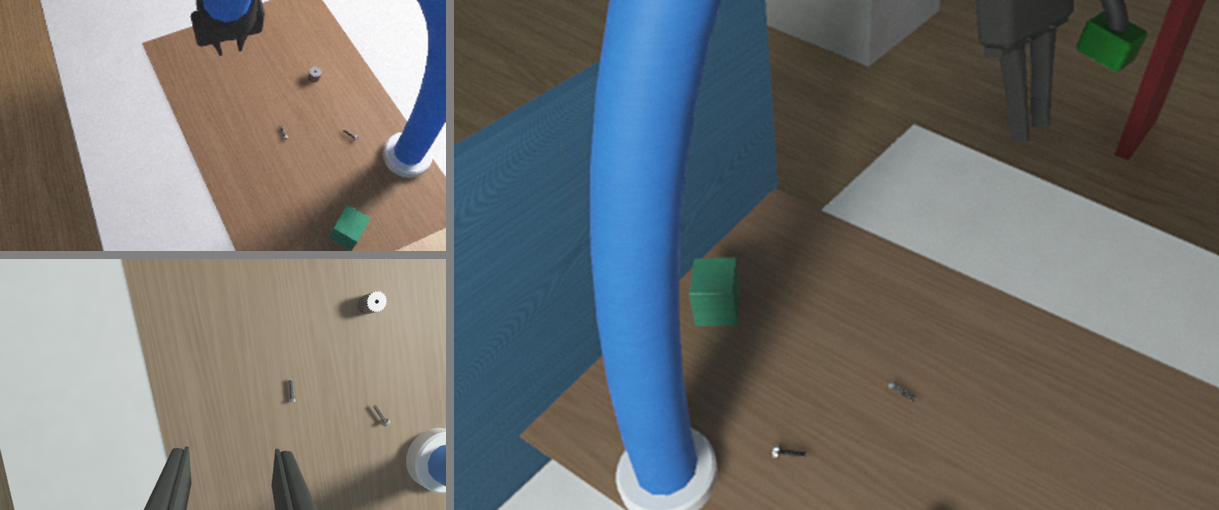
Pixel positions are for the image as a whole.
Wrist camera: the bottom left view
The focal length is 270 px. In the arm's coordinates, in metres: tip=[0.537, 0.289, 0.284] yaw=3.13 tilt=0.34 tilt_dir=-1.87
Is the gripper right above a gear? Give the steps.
Gear: at (371, 303)
Going straight down, the gripper lands at: (211, 378)
Error right in the image ~ 0.201 m
Error up in the image ~ 0.099 m
Image right, in the arm's axes = (cos(yaw), sin(yaw)) = (cos(3.13), sin(3.13)) = (-1.000, 0.012)
Image up, in the arm's axes = (-sin(yaw), cos(yaw)) = (-0.012, -1.000)
Move = error right * image right + error up * image up = 0.201 * (-1.000, 0.012) + 0.099 * (-0.012, -1.000) = (-0.202, -0.097) m
New position = tip + move = (0.537, 0.289) + (-0.202, -0.097) = (0.335, 0.192) m
Length of the move = sqrt((-0.202)**2 + (-0.097)**2) = 0.224 m
Lined up (within 0.02 m)? 0.224 >= 0.02, so no
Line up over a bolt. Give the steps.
Bolt: at (291, 392)
Going straight down, the gripper lands at: (211, 378)
Error right in the image ~ 0.108 m
Error up in the image ~ -0.018 m
Image right, in the arm's axes = (cos(yaw), sin(yaw)) = (cos(3.13), sin(3.13)) = (-1.000, 0.012)
Image up, in the arm's axes = (-sin(yaw), cos(yaw)) = (-0.012, -1.000)
Move = error right * image right + error up * image up = 0.108 * (-1.000, 0.012) + (-0.018) * (-0.012, -1.000) = (-0.108, 0.019) m
New position = tip + move = (0.537, 0.289) + (-0.108, 0.019) = (0.429, 0.308) m
Length of the move = sqrt((-0.108)**2 + 0.019**2) = 0.110 m
Lined up already (within 0.02 m)? 0.110 >= 0.02, so no
